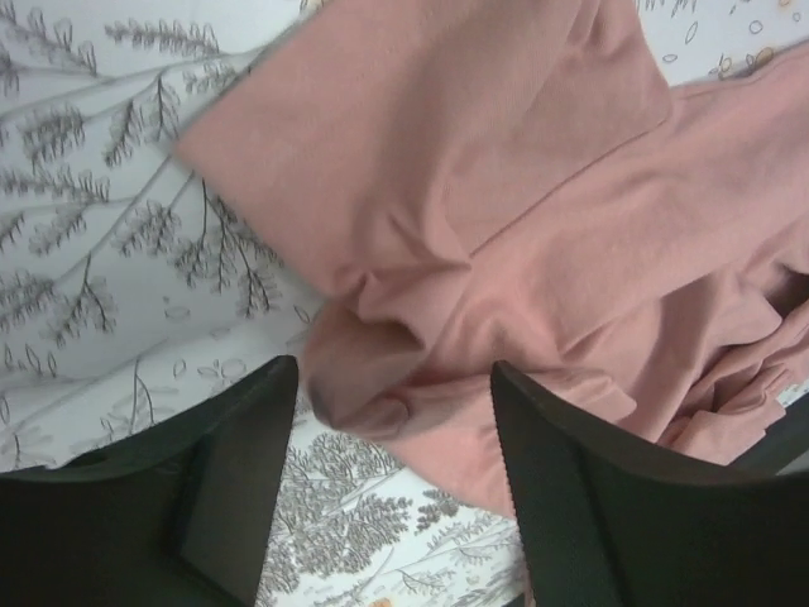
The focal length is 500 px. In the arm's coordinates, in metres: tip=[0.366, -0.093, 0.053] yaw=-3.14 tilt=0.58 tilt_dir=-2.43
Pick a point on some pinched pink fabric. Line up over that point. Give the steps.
Pinched pink fabric: pixel (484, 173)
Where the gripper would land: (367, 341)
Error right in the image ≈ 0.053 m
Error up in the image ≈ 0.045 m
Image right, in the arm's axes = (cos(yaw), sin(yaw)) = (cos(-3.14), sin(-3.14)) = (-1.000, -0.002)
Image up, in the arm's axes = (-sin(yaw), cos(yaw)) = (0.002, -1.000)
Move = error right · image right + error up · image up = 0.053 · (-1.000, -0.002) + 0.045 · (0.002, -1.000) = (-0.053, -0.045) m
New position = tip + move = (0.366, -0.093) + (-0.053, -0.045) = (0.313, -0.138) m
Distance to move = √((-0.053)² + (-0.045)²) = 0.070 m
Lined up already (within 0.02 m)? 0.070 ≥ 0.02, so no
